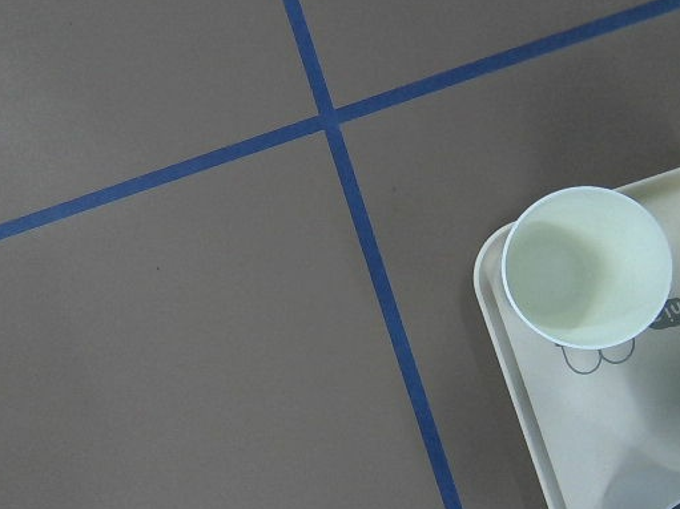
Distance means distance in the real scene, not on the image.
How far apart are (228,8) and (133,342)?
0.732ft

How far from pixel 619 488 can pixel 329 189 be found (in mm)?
248

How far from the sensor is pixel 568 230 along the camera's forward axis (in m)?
0.367

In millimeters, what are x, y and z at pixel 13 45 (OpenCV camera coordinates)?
(-218, -140, 415)

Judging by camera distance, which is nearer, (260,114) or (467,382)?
(467,382)

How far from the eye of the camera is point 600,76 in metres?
0.382

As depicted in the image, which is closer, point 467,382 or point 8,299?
point 467,382

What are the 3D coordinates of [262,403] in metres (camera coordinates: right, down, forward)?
(-0.048, 0.093, 0.381)

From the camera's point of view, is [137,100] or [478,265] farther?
[137,100]

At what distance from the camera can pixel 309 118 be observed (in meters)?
0.395

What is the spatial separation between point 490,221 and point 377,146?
8.3 cm

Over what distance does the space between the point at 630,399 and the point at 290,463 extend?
20.6 centimetres

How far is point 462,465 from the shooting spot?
0.368 meters

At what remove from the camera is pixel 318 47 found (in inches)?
15.68

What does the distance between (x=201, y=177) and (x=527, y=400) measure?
244 mm

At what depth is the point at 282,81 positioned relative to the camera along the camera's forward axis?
1.306ft

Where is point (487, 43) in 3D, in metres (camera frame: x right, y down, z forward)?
(0.091, -0.130, 0.390)

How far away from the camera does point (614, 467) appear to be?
359 mm

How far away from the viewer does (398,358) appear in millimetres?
376

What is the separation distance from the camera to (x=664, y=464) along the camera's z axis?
14.06 inches

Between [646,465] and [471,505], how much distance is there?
0.103m
